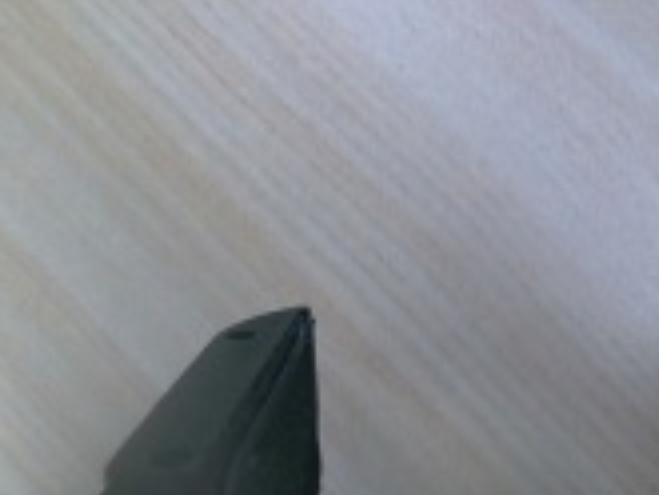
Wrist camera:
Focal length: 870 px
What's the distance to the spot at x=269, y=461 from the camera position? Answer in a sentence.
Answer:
Its depth is about 8.3 cm.
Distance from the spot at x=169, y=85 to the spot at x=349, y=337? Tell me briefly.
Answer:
4.7 cm or so.
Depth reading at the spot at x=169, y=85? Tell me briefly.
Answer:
14.1 cm, roughly.
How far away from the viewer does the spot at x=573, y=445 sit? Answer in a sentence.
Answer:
The camera is 12.2 cm from the spot at x=573, y=445.
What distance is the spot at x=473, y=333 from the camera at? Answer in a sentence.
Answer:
That's 12.7 cm.
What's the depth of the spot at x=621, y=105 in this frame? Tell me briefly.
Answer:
Depth: 12.6 cm.
